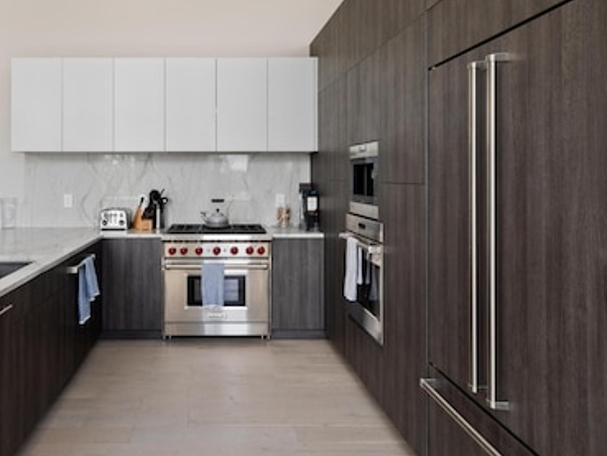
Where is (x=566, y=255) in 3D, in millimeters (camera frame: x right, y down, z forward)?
(617, 66, 1651)

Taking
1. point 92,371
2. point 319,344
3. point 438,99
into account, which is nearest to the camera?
point 438,99

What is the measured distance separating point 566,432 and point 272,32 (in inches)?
184

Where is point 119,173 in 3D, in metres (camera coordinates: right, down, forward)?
(-1.59, -0.47, 5.52)

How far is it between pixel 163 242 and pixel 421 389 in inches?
109

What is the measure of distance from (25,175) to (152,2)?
6.05 feet

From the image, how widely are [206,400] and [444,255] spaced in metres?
1.88

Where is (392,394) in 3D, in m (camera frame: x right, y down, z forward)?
(0.42, 0.80, 3.25)

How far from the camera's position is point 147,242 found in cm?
501

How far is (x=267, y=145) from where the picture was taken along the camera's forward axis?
535 centimetres

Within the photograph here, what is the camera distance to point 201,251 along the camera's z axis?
501cm

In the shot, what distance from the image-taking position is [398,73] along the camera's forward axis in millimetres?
3071

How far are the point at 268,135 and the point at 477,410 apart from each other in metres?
3.53

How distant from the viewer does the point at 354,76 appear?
4.02 metres

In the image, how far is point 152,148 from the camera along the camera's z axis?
520 cm

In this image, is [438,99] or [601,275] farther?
[438,99]

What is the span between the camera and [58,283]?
11.3 ft

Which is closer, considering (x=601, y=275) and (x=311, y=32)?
(x=601, y=275)

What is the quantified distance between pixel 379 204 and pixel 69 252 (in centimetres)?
176

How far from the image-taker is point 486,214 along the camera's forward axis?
208 cm

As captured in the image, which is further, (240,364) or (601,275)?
(240,364)

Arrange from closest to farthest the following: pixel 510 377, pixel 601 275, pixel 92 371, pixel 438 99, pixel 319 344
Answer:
pixel 601 275, pixel 510 377, pixel 438 99, pixel 92 371, pixel 319 344

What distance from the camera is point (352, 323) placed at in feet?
13.7
